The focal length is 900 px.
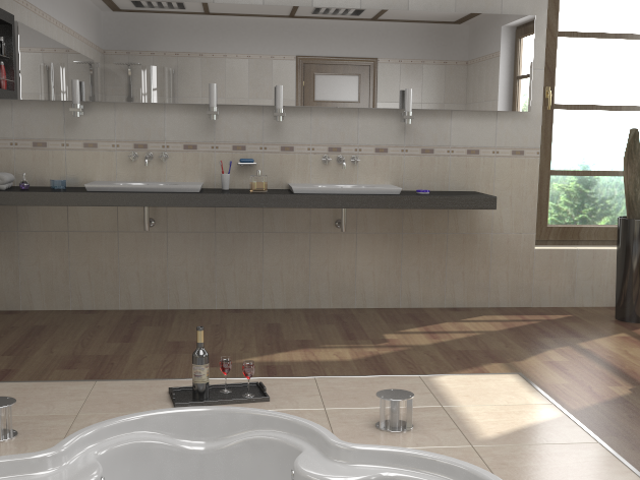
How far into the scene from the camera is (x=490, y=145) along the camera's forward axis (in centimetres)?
590

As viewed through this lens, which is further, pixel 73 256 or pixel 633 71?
pixel 633 71

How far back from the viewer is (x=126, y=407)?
12.3 feet

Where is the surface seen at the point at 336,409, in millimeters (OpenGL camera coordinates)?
(68, -706, -3728)

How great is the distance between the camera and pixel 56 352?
4669mm

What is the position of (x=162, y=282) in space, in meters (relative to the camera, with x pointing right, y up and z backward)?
(-1.01, -0.27, -5.81)

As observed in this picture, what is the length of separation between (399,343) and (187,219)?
5.50 feet

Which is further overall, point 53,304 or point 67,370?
point 53,304

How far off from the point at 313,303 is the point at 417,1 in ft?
6.68

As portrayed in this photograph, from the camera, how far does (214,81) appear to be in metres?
5.62

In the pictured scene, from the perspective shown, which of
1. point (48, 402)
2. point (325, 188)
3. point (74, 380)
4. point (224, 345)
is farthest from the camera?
point (325, 188)

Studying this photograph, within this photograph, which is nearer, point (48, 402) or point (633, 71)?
point (48, 402)

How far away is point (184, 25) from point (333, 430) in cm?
305

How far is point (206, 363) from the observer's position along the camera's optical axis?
12.5 feet

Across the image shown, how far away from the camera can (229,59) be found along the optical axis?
5609 millimetres

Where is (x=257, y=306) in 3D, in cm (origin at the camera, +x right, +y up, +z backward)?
(-40, -44, -588)

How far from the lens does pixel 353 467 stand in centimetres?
320

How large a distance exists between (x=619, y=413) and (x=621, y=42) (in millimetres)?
3257

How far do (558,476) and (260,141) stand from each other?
3335 millimetres

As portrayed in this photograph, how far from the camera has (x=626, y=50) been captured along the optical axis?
6105 mm

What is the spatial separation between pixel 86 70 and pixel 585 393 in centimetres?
347

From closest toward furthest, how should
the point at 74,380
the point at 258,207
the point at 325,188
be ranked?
the point at 74,380 → the point at 325,188 → the point at 258,207

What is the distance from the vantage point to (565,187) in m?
6.18
